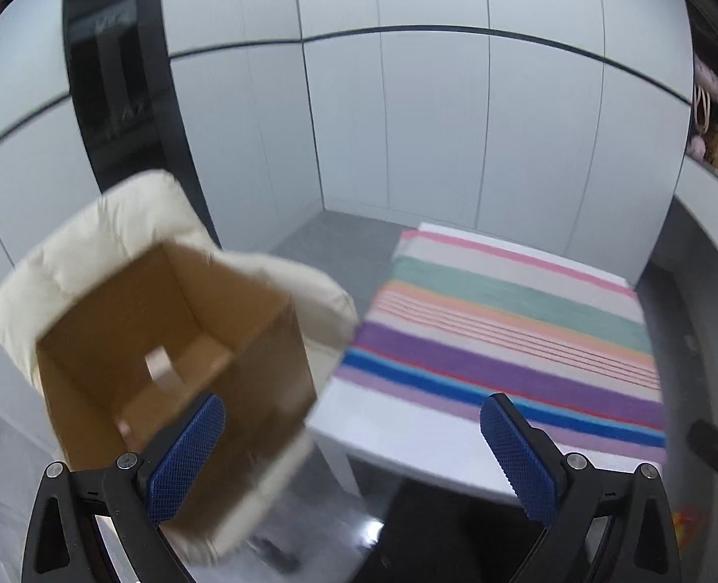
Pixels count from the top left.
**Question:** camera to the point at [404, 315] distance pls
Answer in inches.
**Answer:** 19.4 inches.

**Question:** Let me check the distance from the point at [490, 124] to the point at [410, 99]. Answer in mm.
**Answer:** 365 millimeters.

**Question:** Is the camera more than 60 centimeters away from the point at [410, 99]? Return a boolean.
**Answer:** True

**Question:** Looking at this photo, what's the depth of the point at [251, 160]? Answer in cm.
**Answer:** 120.7 centimeters.

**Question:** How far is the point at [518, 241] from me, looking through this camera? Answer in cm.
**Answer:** 131.8 centimeters.

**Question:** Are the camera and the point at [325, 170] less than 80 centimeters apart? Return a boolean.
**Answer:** False

